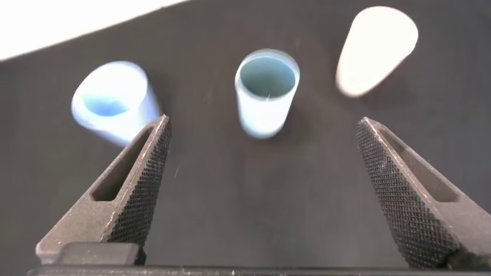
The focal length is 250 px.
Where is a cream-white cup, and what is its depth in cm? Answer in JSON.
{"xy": [376, 50], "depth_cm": 29.5}
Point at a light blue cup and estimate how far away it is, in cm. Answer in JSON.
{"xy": [111, 103], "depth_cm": 31.8}
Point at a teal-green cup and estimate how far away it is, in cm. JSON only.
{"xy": [265, 92], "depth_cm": 34.9}
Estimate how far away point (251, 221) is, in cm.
31.0
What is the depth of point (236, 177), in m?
0.34
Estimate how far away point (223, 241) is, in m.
0.30
